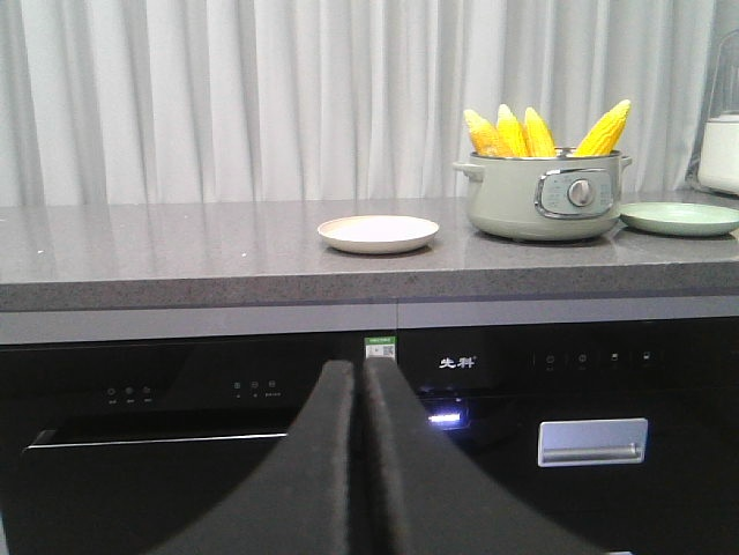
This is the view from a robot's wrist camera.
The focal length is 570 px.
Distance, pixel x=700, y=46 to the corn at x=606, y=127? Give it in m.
The real-world distance between pixel x=700, y=46 and the corn at x=606, y=127 is approximately 0.604 m.
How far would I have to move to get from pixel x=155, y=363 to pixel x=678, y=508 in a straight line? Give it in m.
The real-world distance between pixel x=155, y=363 and pixel x=678, y=508 is approximately 0.827 m.
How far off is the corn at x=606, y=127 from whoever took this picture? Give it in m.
Seen from the camera, the corn at x=606, y=127 lies at a depth of 0.930 m.
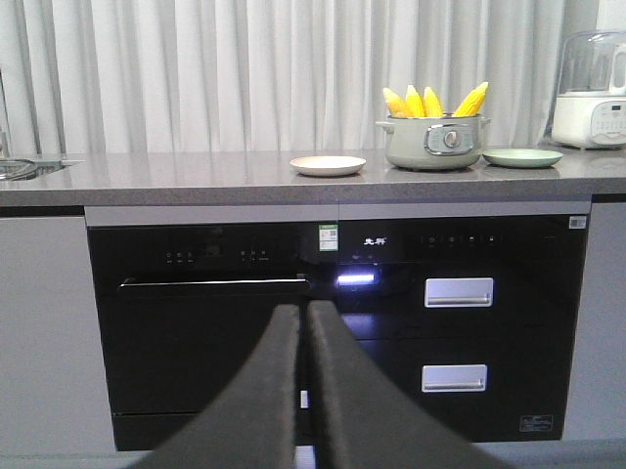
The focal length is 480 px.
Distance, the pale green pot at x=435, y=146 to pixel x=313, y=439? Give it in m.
The real-world distance between the pale green pot at x=435, y=146 and pixel x=313, y=439 is approximately 1.130 m.
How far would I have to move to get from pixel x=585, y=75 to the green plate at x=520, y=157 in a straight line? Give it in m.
The real-world distance between pixel x=585, y=75 and the green plate at x=520, y=157 is approximately 0.534 m.
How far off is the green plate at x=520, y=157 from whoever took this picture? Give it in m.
Seen from the camera, the green plate at x=520, y=157 lies at a depth of 1.310 m.
